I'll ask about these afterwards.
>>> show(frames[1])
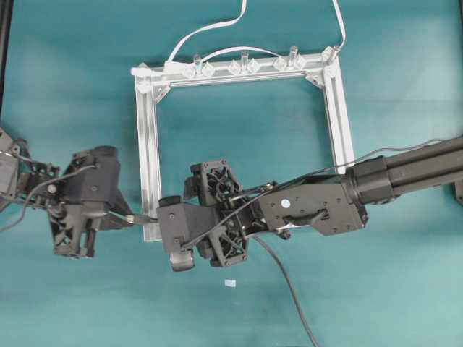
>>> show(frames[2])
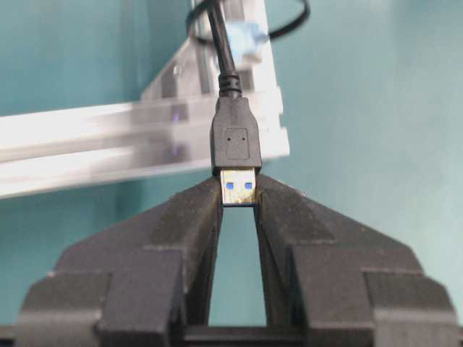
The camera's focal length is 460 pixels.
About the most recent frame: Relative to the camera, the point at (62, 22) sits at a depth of 8 inches.
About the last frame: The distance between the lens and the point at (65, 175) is 7 inches.
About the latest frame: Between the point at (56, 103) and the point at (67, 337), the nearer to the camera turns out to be the point at (67, 337).
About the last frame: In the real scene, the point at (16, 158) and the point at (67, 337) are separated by 5 inches, point to point.
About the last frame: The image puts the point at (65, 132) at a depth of 7 inches.
